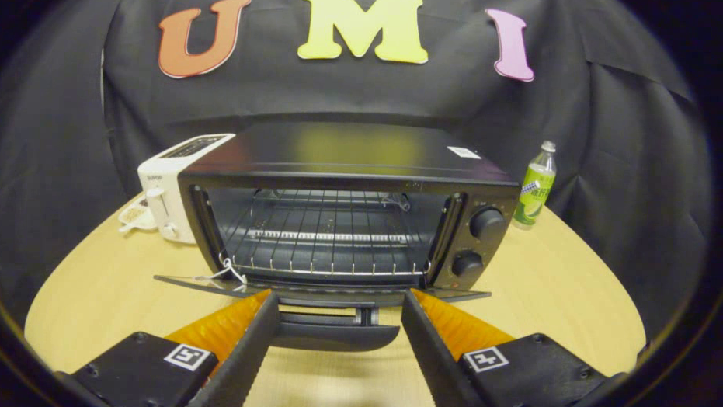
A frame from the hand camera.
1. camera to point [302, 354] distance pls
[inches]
About 8.7 inches
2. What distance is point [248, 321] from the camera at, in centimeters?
About 10.3 centimeters
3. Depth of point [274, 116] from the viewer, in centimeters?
About 59.7 centimeters
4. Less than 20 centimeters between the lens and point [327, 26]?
No
